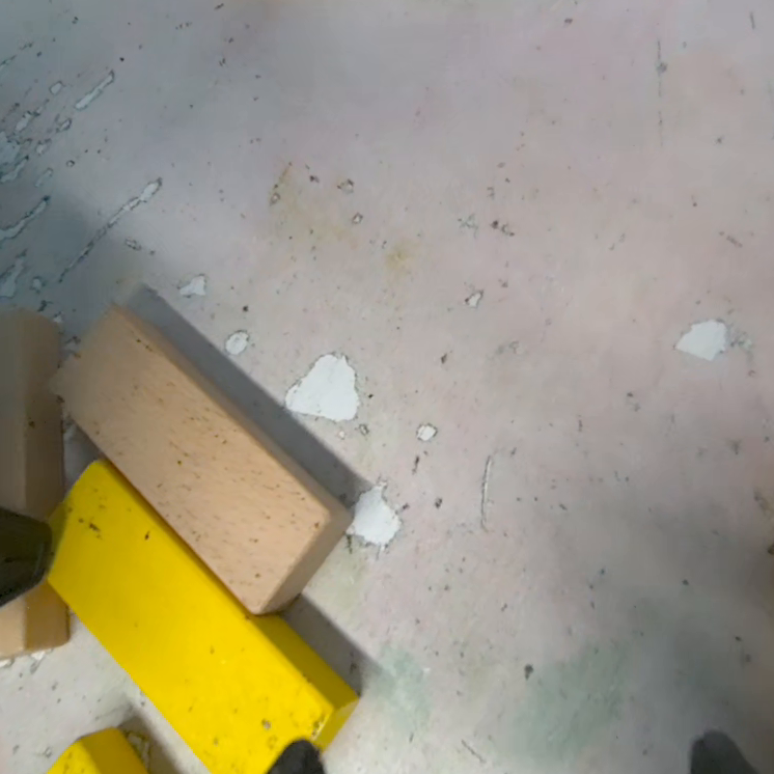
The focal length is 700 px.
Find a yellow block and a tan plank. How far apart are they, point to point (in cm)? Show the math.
Yellow block: pixel (226, 670), depth ≈ 16.5 cm
Tan plank: pixel (226, 489), depth ≈ 17.7 cm
Difference across the image ≈ 3.8 cm
Depth difference = 17.7 − 16.5 = 1.2 cm
Total distance = √(difference across the image² + depth difference²) = √(3.8² + 1.2²) = 4.0 cm
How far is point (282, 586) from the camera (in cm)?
17.0
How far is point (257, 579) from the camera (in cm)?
17.0
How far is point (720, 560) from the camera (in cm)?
16.2
